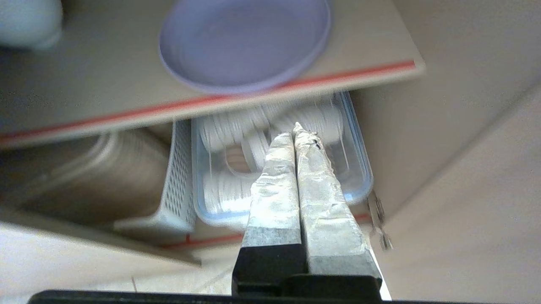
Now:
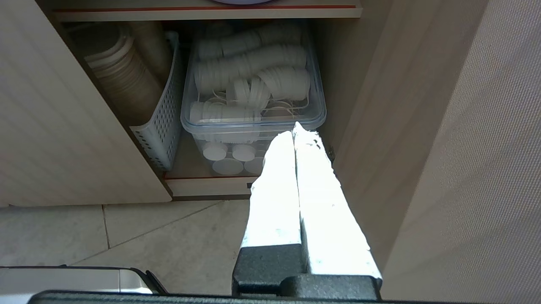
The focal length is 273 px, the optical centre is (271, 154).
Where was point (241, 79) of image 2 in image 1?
[257, 132]
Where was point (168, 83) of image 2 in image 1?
[172, 150]
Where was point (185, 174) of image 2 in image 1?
[211, 236]
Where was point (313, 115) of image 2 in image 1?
[355, 185]
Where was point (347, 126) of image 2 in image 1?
[405, 203]
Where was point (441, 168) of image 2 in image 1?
out of view
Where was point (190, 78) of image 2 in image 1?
[197, 142]
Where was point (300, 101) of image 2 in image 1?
[331, 144]
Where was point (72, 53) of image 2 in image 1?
[33, 226]
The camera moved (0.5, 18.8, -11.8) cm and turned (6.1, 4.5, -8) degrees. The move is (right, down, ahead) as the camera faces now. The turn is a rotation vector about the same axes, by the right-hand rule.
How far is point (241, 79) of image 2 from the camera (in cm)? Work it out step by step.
In image 1: (257, 132)
Lens distortion: small
Without the rotation = (257, 132) rotated by (-6.1, -4.5, 8) degrees = (237, 158)
Parallax in y = 158 - 79 = 79 px
Pixels from centre = 158 - 154 = 4 px
Depth = (focal length × move down - pixels from centre × move ahead) / parallax = (273 × 18.8 - 4 × (-11.8)) / 79 = (5132.4 - (-47.2)) / 79 = 5179.6 / 79 = 65.6 cm
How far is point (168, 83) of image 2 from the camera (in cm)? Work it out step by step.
In image 1: (172, 150)
Lens distortion: small
Without the rotation = (172, 150) rotated by (-6.1, -4.5, 8) degrees = (146, 164)
Parallax in y = 164 - 83 = 81 px
Pixels from centre = 164 - 154 = 10 px
Depth = (focal length × move down - pixels from centre × move ahead) / parallax = (273 × 18.8 - 10 × (-11.8)) / 81 = (5132.4 - (-118)) / 81 = 5250.4 / 81 = 64.8 cm
